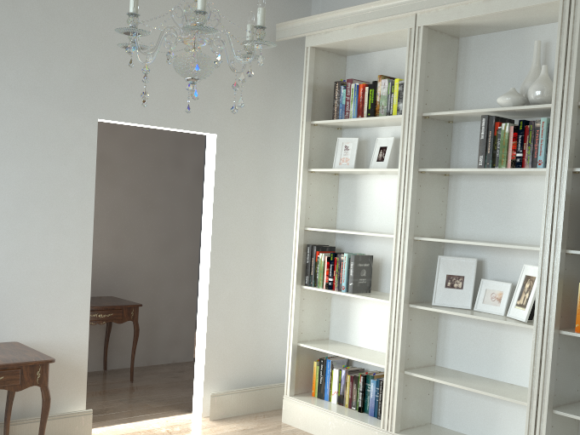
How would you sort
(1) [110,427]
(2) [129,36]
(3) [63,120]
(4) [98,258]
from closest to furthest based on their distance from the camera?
(2) [129,36], (3) [63,120], (1) [110,427], (4) [98,258]

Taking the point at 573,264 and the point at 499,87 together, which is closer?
the point at 573,264

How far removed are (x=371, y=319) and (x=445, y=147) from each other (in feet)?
4.26

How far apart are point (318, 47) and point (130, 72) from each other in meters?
1.31

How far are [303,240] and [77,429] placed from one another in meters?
1.95

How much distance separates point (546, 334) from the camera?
12.5 feet

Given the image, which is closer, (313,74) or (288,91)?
(313,74)

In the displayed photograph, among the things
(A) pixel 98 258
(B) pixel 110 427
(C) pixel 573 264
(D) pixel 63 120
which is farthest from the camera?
(A) pixel 98 258

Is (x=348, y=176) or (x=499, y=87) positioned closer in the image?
(x=499, y=87)

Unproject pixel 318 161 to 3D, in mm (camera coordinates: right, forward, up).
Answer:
(203, 5369, 395)

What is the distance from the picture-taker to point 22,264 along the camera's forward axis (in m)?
4.39

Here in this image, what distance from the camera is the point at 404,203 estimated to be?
455cm

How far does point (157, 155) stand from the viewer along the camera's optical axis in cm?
683

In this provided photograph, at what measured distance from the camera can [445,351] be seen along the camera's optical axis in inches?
187

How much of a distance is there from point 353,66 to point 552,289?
2.33 m

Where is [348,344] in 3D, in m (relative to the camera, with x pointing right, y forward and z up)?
(0.42, 5.36, -0.91)

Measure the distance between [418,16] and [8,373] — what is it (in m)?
3.03

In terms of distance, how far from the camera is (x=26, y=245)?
14.4 feet

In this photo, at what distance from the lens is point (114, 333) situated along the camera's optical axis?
6609 millimetres

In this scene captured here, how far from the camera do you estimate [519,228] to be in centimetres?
440

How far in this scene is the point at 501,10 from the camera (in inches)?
162

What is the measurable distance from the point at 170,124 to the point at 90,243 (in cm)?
96

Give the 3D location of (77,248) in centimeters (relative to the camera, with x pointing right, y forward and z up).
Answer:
(-131, 462, -19)
